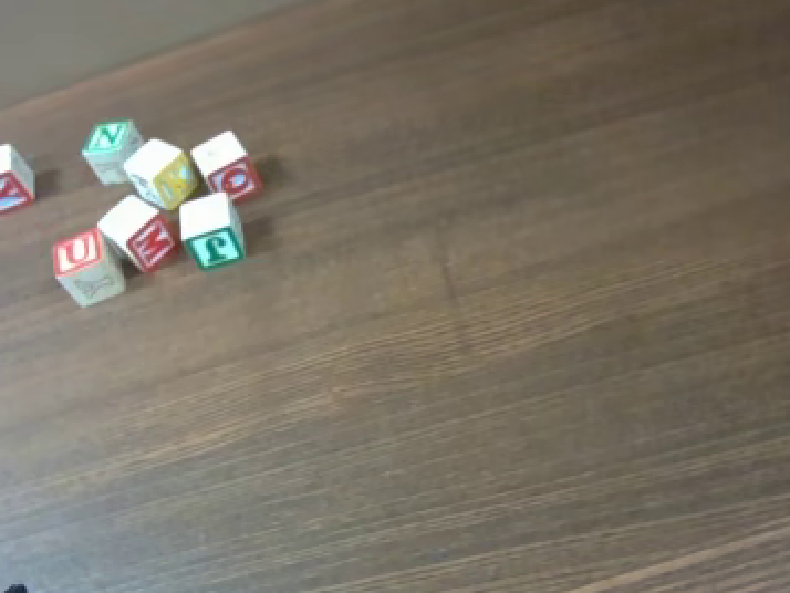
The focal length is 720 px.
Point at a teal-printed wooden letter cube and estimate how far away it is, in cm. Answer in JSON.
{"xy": [209, 220], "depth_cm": 42.5}
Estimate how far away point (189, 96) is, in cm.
54.5
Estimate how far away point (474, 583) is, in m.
0.308
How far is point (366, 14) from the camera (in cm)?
55.6
